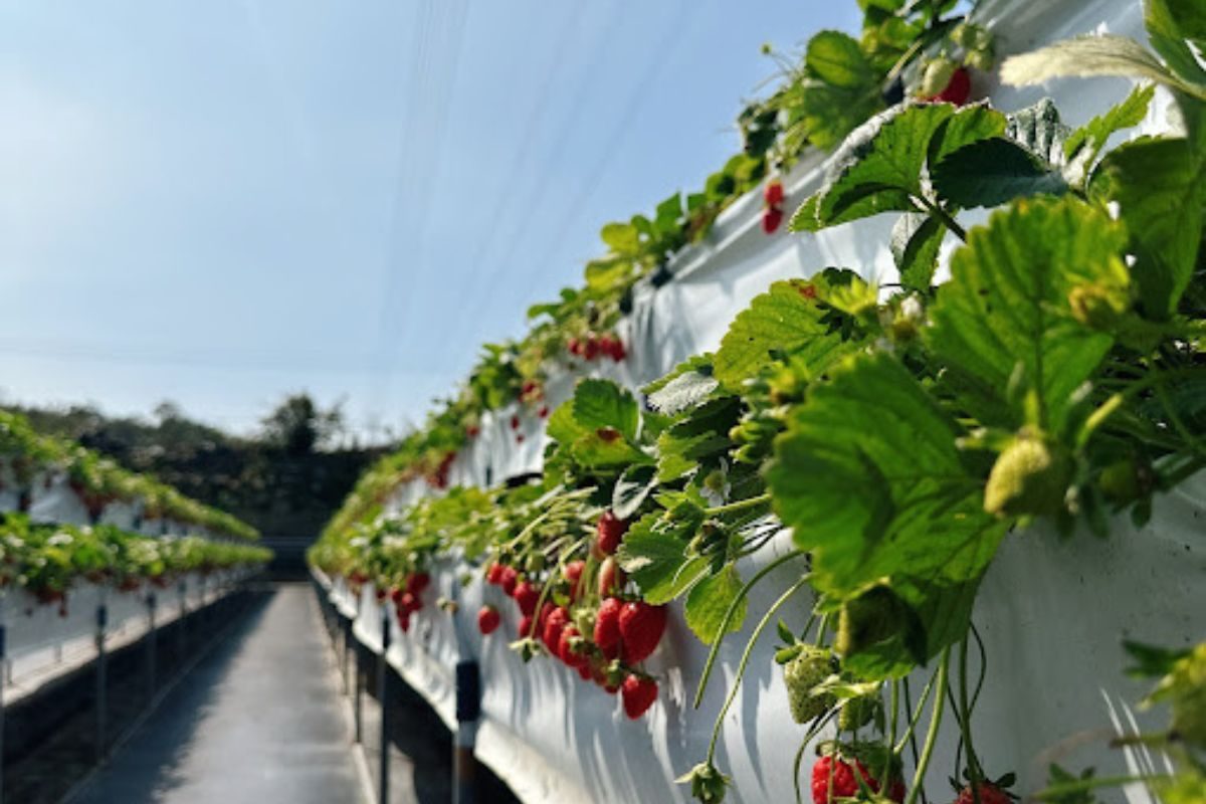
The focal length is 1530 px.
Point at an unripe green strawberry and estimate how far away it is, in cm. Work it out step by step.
Location: (1027, 478)
Opposite edges: (985, 510), (1063, 452)
Size in pixels = √((1063 - 985)² + (510 - 452)²) = 97 px
Actual size ≈ 2.7 cm
Distance from the camera = focal length · actual size / size in pixels = 1530 · 2.7 / 97 = 42.6 cm
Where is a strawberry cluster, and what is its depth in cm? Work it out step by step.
Location: (586, 617)
Opposite edges: (494, 562), (656, 682)
Size in pixels = √((656 - 494)² + (682 - 562)²) = 202 px
Actual size ≈ 13.6 cm
Distance from the camera = focal length · actual size / size in pixels = 1530 · 13.6 / 202 = 103.0 cm
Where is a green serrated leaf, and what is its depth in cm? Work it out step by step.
Location: (878, 484)
Opposite edges: (818, 384), (946, 584)
Size in pixels = √((946 - 818)² + (584 - 384)²) = 237 px
Actual size ≈ 7.1 cm
Distance from the camera = focal length · actual size / size in pixels = 1530 · 7.1 / 237 = 45.8 cm
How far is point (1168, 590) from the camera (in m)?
0.56
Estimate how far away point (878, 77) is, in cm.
115.2
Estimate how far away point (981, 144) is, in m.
0.59
